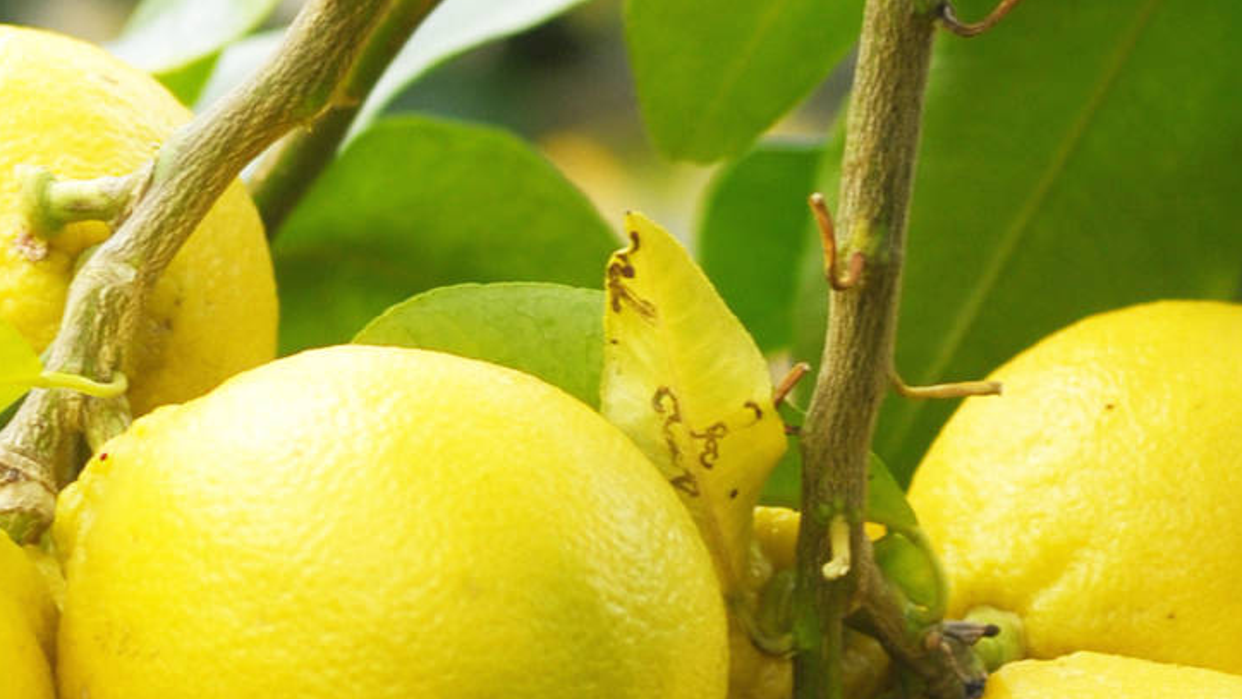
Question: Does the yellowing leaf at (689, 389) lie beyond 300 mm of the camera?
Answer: yes

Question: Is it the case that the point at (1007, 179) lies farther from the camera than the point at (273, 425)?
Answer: yes

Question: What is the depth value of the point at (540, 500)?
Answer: 394 mm

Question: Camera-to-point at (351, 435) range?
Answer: 395 mm

